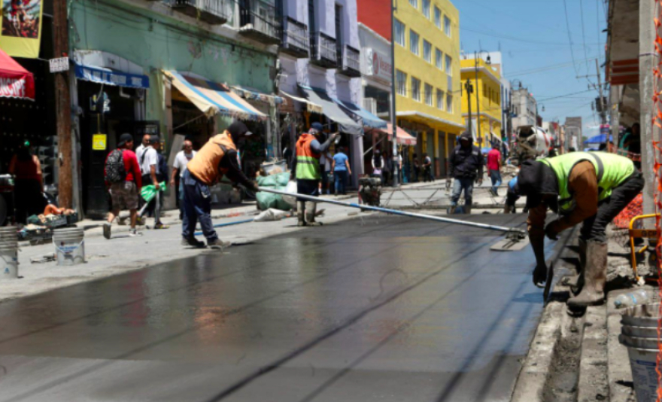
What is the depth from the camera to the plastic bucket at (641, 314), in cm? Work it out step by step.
Edges: (621, 314), (658, 314)
Actual span across the line of sight: about 16.7 cm
Span in pixels = 658 - 621 = 37 px
Focal length: about 770 px
Distance from the camera = focal length * actual span / span in pixels = 770 * 16.7 / 37 = 347.5 cm
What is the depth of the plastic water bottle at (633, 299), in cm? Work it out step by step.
Edges: (613, 303), (649, 293)
Actual span across the line of sight: about 25.8 cm
Span in pixels = sqrt((649 - 613)^2 + (303 - 293)^2) = 37 px
Distance from the camera = focal length * actual span / span in pixels = 770 * 25.8 / 37 = 536.9 cm
